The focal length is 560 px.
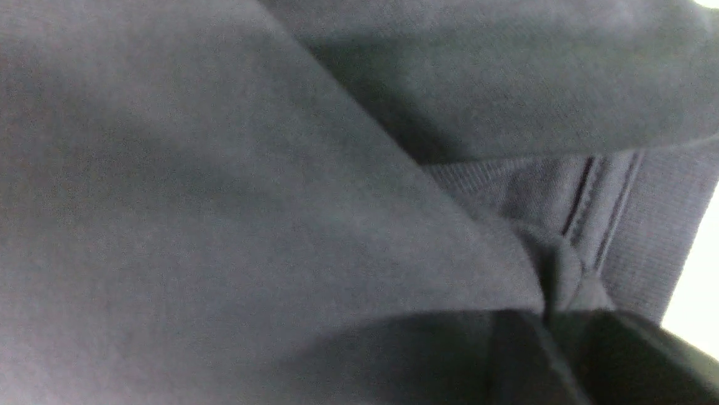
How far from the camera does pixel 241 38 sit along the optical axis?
10.5 centimetres

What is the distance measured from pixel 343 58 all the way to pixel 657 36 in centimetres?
6.1

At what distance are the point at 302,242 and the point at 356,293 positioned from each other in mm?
15

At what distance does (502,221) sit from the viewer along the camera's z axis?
0.118m

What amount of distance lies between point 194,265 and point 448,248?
1.96 inches

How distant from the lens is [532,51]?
0.109 metres

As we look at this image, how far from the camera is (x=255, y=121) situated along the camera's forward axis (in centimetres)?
10.8

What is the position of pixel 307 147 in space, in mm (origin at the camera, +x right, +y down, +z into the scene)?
(-10, -11, 109)

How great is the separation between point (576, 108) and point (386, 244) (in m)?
0.046

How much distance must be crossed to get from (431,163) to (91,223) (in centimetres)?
6.8

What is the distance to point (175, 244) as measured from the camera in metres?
0.109

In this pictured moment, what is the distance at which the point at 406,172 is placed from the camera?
0.113 meters

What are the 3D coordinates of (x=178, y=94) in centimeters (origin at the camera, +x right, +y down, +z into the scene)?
(-3.4, -2.0, 10.5)

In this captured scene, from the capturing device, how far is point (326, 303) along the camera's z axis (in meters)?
0.113

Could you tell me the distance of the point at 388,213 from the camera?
111 millimetres

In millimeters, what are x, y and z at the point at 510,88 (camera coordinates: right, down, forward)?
(29, -22, 110)

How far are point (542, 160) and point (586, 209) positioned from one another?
0.014 meters

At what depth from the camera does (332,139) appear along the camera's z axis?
110 millimetres
